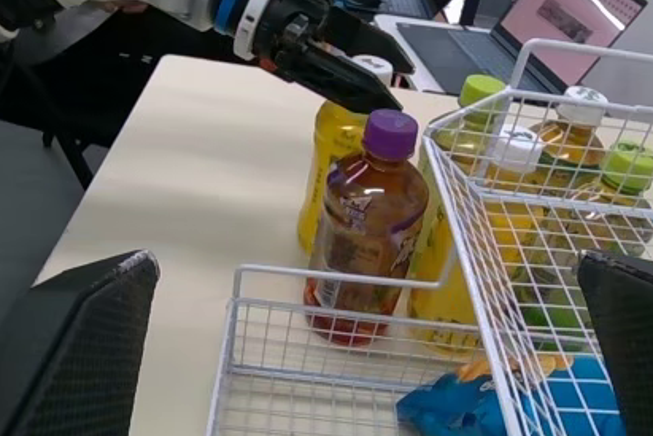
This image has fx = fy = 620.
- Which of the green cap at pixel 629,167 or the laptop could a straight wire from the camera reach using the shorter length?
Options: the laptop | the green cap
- the green cap
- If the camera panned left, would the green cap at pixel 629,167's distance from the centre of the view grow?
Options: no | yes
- yes
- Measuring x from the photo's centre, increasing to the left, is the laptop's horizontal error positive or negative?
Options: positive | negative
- negative
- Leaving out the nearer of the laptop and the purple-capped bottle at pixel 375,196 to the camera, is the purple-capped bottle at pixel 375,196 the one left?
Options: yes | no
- no
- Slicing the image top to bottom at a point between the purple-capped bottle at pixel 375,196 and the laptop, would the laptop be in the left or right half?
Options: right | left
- right
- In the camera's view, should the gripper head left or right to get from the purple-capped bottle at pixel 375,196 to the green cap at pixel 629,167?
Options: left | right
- right
